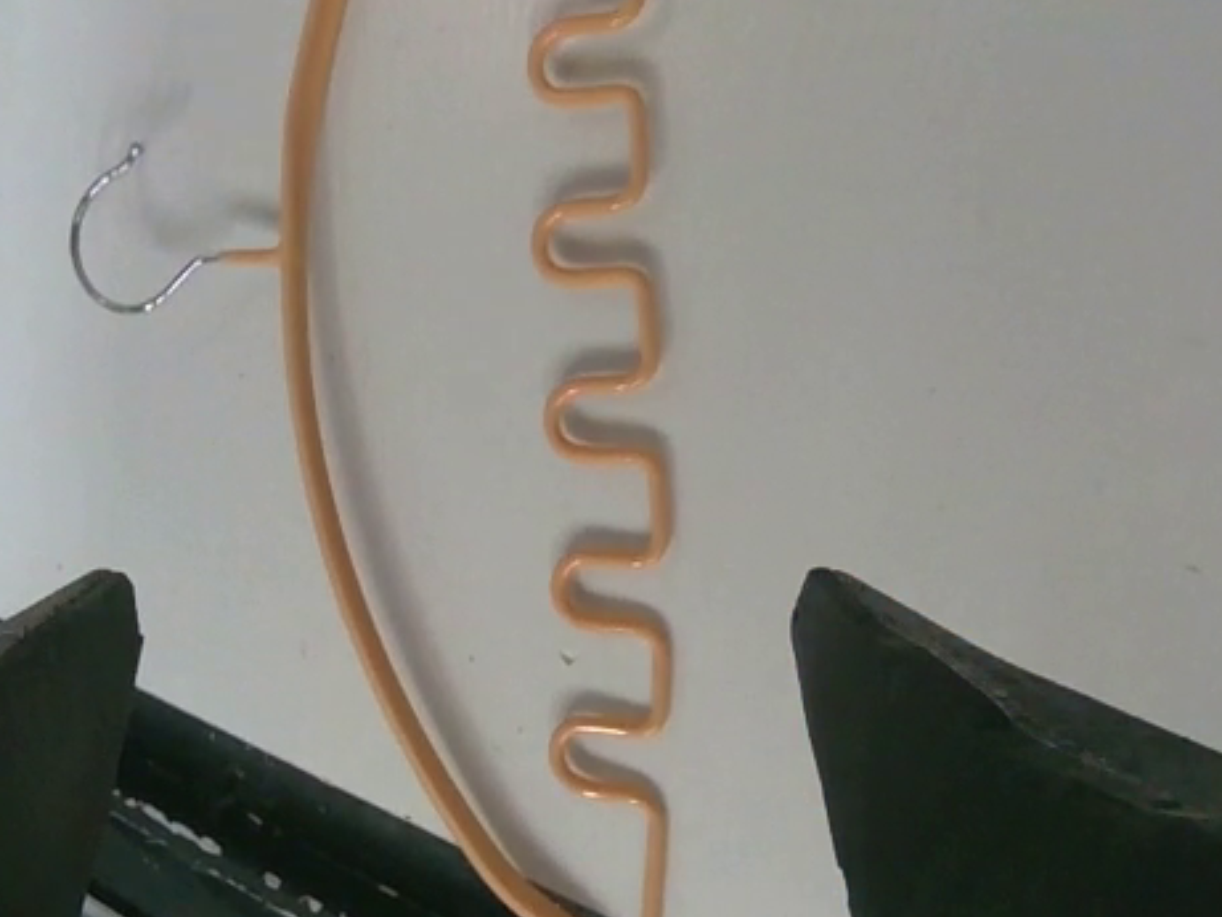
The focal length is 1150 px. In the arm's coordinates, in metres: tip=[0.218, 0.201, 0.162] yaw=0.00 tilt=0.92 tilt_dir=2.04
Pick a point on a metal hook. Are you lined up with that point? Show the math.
Metal hook: pixel (128, 160)
Going straight down, the gripper lands at: (800, 470)
Gap right in the image ≈ -0.220 m
Gap up in the image ≈ 0.092 m
Image right, in the arm's axes = (cos(yaw), sin(yaw)) = (cos(0.00), sin(0.00)) = (1.000, 0.000)
Image up, in the arm's axes = (-sin(yaw), cos(yaw)) = (0.000, 1.000)
Move = gap right × image right + gap up × image up = -0.220 × (1.000, 0.000) + 0.092 × (0.000, 1.000) = (-0.220, 0.092) m
Goal = tip + move = (0.218, 0.201) + (-0.220, 0.092) = (-0.002, 0.293) m
Distance to move = √((-0.220)² + 0.092²) = 0.238 m
Lined up (within 0.02 m)? 0.238 ≥ 0.02, so no
